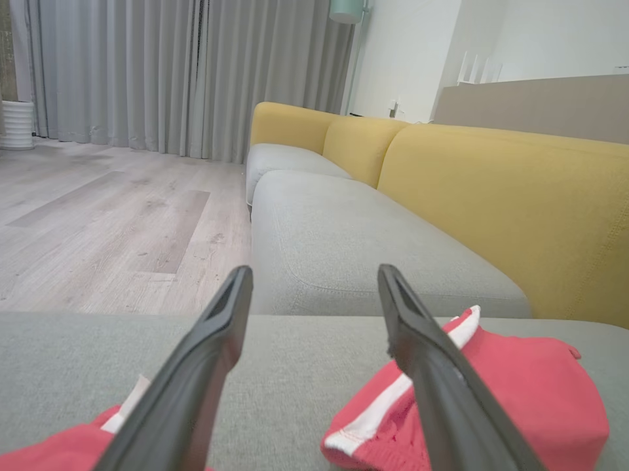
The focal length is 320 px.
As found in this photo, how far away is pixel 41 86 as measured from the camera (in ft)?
9.335

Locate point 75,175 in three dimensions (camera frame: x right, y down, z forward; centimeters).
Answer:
(-153.6, -38.7, 204.1)

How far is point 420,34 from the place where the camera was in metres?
1.983

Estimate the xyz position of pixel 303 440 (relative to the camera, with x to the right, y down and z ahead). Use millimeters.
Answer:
(-8, 149, 224)

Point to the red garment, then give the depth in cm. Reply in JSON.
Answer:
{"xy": [523, 393], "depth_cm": 26.9}

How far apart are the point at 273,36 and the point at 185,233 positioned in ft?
8.327

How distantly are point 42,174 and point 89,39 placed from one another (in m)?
1.691

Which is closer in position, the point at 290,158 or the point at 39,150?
the point at 290,158

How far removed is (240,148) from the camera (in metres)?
3.426

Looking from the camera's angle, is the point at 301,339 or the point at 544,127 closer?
the point at 301,339

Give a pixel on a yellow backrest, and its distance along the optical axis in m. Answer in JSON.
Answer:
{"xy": [542, 209], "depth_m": 0.741}

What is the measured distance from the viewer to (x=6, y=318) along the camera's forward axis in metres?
0.299

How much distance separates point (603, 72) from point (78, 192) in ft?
8.130

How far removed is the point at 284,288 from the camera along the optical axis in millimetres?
587

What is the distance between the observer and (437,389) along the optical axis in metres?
0.067

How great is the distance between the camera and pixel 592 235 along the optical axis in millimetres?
632

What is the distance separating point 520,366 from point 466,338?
2.19 inches

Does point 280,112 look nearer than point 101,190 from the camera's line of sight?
No

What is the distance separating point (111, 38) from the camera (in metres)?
2.867
